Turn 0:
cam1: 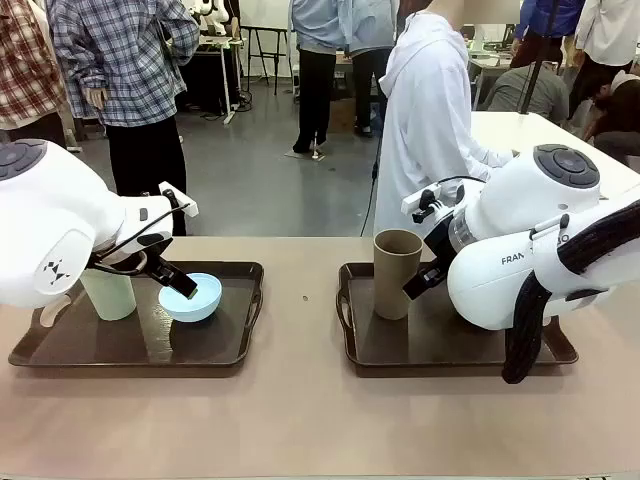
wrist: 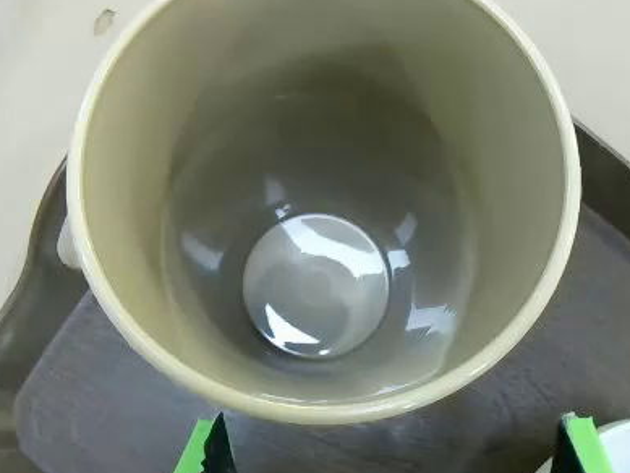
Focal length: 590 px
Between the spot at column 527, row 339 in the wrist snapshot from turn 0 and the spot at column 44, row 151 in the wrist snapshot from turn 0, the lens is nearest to the spot at column 527, row 339 in the wrist snapshot from turn 0.
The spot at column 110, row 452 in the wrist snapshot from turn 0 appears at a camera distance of 0.236 m.
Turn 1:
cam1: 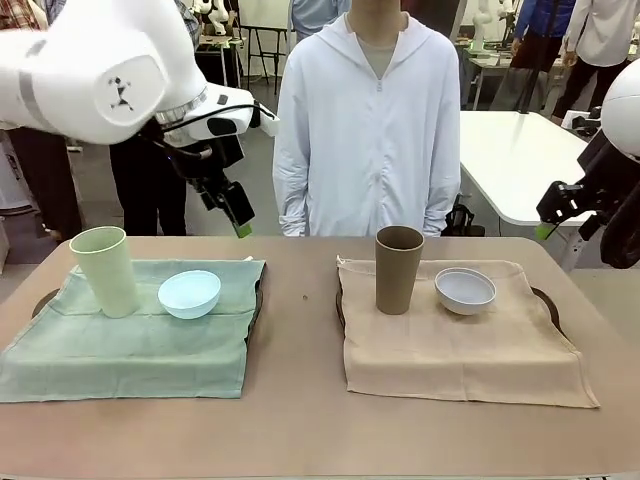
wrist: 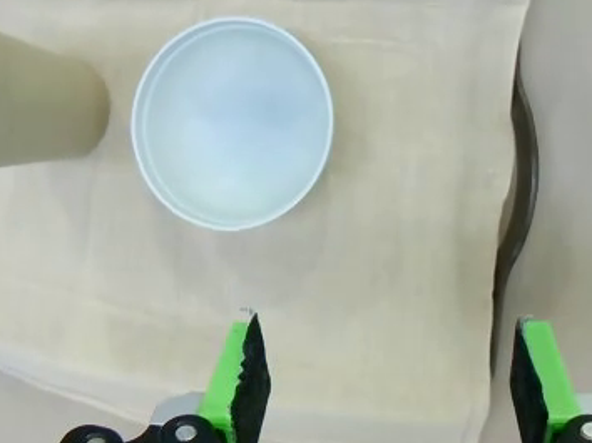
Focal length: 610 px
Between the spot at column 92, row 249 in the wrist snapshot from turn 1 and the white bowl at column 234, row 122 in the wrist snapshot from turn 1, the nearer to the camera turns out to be the white bowl at column 234, row 122 in the wrist snapshot from turn 1.
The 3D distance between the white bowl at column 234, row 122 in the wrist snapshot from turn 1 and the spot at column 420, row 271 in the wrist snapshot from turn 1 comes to 0.143 m.
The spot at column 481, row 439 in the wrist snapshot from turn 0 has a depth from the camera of 0.228 m.
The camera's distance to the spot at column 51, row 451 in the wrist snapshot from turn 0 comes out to 0.237 m.
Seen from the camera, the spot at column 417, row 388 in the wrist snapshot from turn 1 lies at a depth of 0.370 m.
